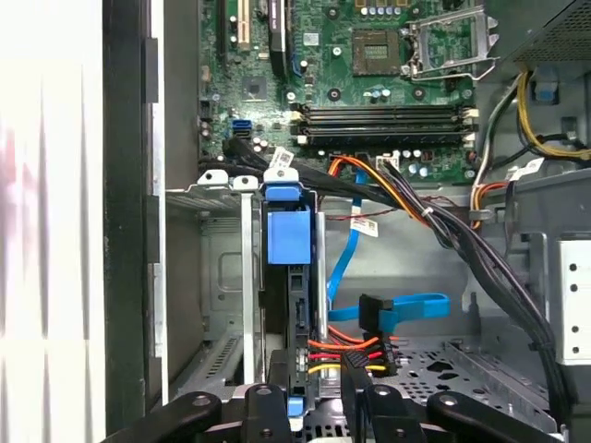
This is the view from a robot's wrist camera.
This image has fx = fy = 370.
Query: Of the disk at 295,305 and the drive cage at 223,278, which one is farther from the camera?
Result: The drive cage
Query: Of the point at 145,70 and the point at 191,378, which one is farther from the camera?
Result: The point at 191,378
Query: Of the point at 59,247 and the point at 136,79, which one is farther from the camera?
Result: The point at 59,247
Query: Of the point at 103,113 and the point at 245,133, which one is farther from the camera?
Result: The point at 245,133
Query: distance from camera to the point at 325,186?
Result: 0.263 m
